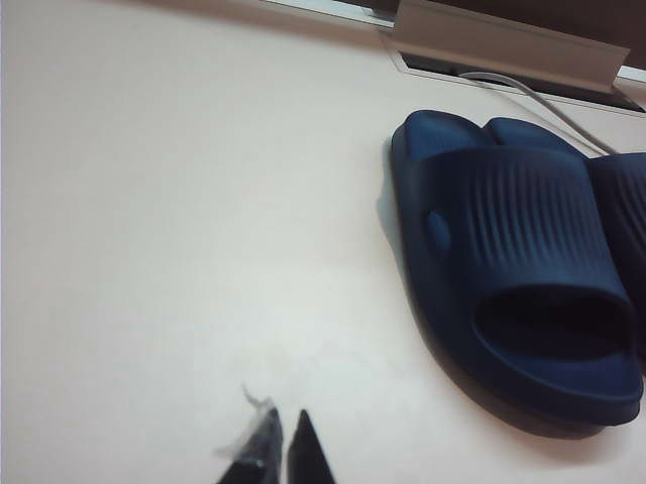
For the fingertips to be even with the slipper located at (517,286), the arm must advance 131 mm.
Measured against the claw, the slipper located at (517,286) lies right.
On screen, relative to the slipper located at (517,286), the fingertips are lower.
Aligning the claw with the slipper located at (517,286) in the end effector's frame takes 103 mm right and 54 mm down.
